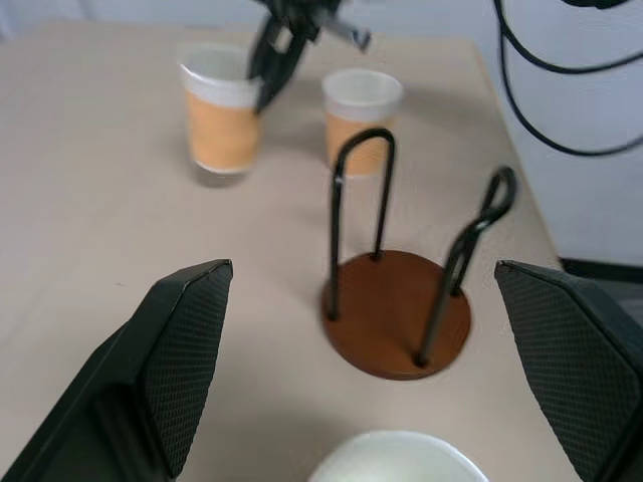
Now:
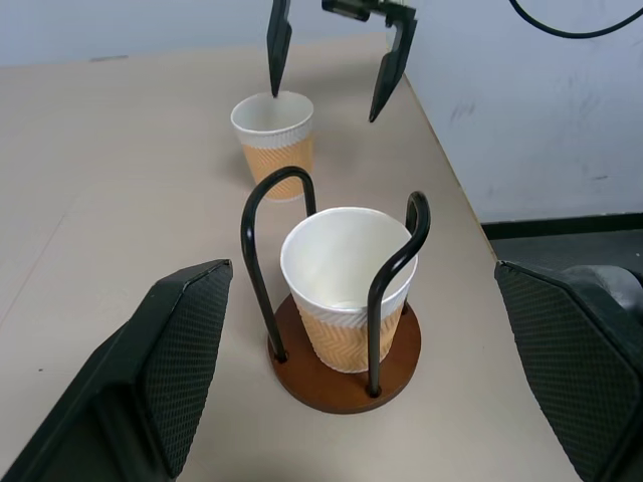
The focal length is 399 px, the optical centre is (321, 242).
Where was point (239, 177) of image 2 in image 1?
[315, 152]
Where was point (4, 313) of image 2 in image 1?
[87, 231]
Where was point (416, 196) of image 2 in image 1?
[505, 169]
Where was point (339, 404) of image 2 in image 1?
[384, 367]
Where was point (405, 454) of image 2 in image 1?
[442, 427]
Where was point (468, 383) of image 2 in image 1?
[515, 375]
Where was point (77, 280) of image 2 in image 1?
[153, 214]
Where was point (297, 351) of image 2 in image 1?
[350, 313]
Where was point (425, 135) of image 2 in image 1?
[502, 138]
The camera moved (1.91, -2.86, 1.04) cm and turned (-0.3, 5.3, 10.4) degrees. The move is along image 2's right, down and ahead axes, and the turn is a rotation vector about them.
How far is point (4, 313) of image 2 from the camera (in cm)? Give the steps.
Match in image 1: (87, 231)
Lens distortion: too large to triangulate
Depth ≈ 31.1 cm
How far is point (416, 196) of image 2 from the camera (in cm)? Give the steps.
Match in image 1: (505, 169)
Lens distortion: small
With the camera's turn undone = (505, 169) rotated by (0.3, -5.3, -10.4) degrees = (447, 142)
Parallax in y = 142 - 196 = -54 px
Pixels from centre = 142 - 242 = -100 px
Depth = (focal length × move down - pixels from centre × move ahead) / parallax = (399 × (-2.86) - (-100) × 1.04) / (-54) = (-1141.14 - (-104)) / (-54) = -1037.14 / (-54) = 19.2 cm
